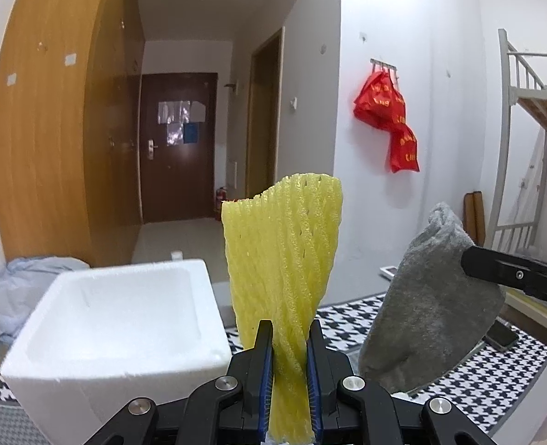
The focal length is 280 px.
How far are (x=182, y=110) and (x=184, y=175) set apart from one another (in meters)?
0.891

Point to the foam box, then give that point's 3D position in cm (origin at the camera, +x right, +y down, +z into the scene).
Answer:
(116, 326), at (-18.6, 11.5, 28.0)

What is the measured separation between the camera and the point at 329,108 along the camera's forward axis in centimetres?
146.1

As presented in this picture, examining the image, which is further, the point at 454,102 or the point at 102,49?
the point at 454,102

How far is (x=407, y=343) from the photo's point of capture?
0.153 metres

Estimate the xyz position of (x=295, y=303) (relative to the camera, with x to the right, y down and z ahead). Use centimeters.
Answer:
(0.7, 2.8, 9.6)

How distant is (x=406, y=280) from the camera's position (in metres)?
0.156

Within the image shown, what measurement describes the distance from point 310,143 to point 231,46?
279.3cm

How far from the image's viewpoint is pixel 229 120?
3.580 metres

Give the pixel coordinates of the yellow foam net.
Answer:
(284, 266)

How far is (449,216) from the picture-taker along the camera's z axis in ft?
0.512

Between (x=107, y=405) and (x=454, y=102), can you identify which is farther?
(x=454, y=102)

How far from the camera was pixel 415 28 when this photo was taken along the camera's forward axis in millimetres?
1414

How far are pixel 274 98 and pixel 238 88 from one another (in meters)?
1.046

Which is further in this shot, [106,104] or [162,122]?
[162,122]

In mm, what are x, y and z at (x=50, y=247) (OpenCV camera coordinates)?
(-1157, 91, 1135)

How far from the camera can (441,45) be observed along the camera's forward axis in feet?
4.986

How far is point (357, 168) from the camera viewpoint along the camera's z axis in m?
1.528

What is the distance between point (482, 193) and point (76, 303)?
275.0 cm
